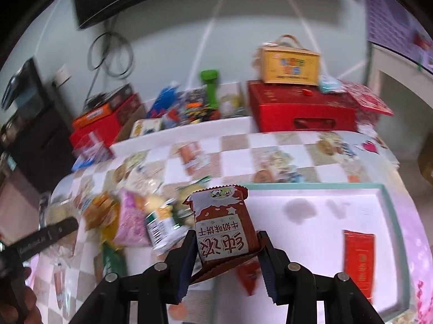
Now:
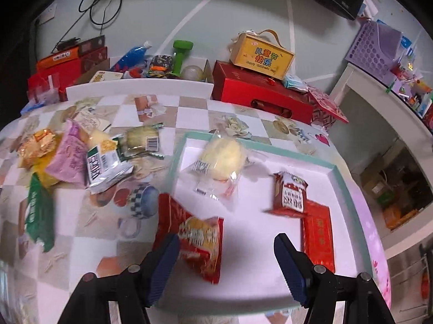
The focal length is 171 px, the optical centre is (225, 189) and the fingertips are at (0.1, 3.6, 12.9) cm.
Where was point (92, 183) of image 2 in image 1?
[156, 246]
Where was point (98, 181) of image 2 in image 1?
[161, 244]
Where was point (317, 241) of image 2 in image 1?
[357, 277]
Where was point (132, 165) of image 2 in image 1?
[187, 229]
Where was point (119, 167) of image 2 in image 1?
[177, 232]
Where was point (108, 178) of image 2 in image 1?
[169, 241]
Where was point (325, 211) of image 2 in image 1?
[370, 241]
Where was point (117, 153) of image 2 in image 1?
[173, 218]
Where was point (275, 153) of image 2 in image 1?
[320, 188]
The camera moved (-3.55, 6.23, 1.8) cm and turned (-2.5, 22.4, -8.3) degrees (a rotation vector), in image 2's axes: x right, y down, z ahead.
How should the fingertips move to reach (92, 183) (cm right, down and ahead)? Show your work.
Same point in image 1: (156, 246)
Lens distortion: too large to triangulate
Estimated depth: about 15.7 cm
Right of the camera: about -15.7 cm
Down from the camera: about -0.8 cm
From the fingertips = (right, down, depth) - fingertips = (-15.7, -0.8, 15.7) - (0.1, 3.6, 12.9) = (-15.8, -4.4, 2.8) cm
Would the fingertips close on that exact spot? no
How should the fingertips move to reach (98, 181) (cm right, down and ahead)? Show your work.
Same point in image 1: (161, 244)
Lens distortion: too large to triangulate
Estimated depth: about 16.1 cm
Right of the camera: about -14.9 cm
Down from the camera: about -1.0 cm
From the fingertips = (right, down, depth) - fingertips = (-14.9, -1.0, 16.1) - (0.1, 3.6, 12.9) = (-15.0, -4.6, 3.2) cm
Would the fingertips close on that exact spot? no
